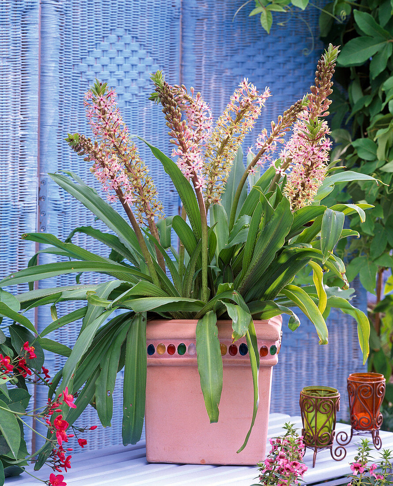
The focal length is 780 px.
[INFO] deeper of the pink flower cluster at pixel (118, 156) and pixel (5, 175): pixel (5, 175)
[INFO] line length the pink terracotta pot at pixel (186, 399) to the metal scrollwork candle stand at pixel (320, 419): 0.8 ft
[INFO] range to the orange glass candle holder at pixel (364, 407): 4.6 ft
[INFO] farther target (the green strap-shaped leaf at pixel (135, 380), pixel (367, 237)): pixel (367, 237)
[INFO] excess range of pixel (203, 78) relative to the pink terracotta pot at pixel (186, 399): 2.0 ft
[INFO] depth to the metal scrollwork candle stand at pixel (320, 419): 4.4 ft
